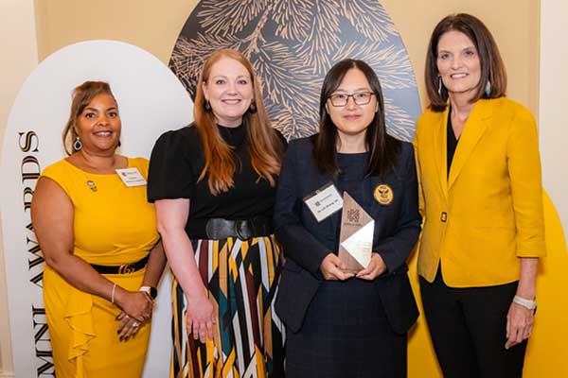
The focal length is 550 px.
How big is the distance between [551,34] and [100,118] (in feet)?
6.84

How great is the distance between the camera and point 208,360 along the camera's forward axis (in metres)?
2.14

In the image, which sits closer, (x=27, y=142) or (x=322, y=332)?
(x=322, y=332)

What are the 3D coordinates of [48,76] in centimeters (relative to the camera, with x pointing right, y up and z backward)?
(-115, 55, -266)

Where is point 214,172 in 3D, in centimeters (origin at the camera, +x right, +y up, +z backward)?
(-27, 6, -210)

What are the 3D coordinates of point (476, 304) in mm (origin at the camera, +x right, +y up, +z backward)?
(682, -410, -1934)

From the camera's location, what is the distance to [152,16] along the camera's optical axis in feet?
10.1

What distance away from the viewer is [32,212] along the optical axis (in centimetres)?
223

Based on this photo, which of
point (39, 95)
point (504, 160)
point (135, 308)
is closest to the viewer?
point (504, 160)

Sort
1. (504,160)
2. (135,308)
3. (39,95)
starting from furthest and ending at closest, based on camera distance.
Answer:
(39,95), (135,308), (504,160)

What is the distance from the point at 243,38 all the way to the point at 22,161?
1303 millimetres

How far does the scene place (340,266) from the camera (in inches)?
75.5

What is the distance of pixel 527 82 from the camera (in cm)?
267

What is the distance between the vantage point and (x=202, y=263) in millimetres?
2125

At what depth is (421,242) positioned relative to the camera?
2121mm

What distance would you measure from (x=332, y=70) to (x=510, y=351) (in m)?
1.20

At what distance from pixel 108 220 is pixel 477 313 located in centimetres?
146

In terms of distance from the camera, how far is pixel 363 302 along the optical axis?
1.99m

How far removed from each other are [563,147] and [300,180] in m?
1.39

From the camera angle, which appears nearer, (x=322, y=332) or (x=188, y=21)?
(x=322, y=332)

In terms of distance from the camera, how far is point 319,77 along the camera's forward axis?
2883mm

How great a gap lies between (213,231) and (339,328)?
23.8 inches
